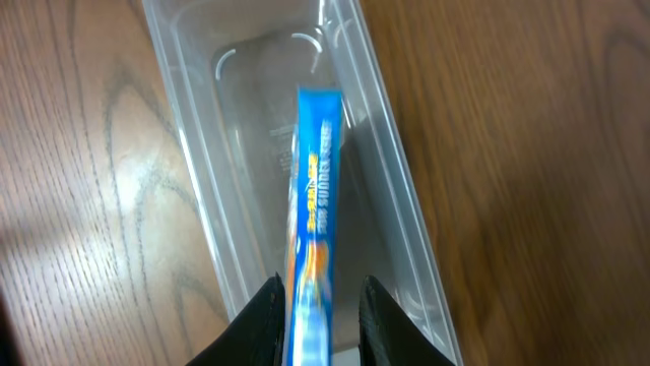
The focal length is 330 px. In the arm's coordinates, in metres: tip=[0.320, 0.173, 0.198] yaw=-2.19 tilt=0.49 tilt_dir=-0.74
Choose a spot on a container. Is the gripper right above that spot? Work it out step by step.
Container: pixel (245, 49)
Going straight down, the gripper lands at: (307, 233)
Offset right in the picture ≈ -0.061 m
Offset up in the picture ≈ 0.169 m
Picture right, in the arm's axes = (cos(yaw), sin(yaw)) = (cos(-2.19), sin(-2.19)) = (-0.580, -0.814)
Picture up, in the arm's axes = (-sin(yaw), cos(yaw)) = (0.814, -0.580)
Move = offset right × picture right + offset up × picture up = -0.061 × (-0.580, -0.814) + 0.169 × (0.814, -0.580) = (0.173, -0.048) m
Target = tip + move = (0.320, 0.173) + (0.173, -0.048) = (0.493, 0.125) m
Distance to move = √(0.173² + (-0.048)²) = 0.180 m
Lined up (within 0.02 m)? 0.180 ≥ 0.02, so no
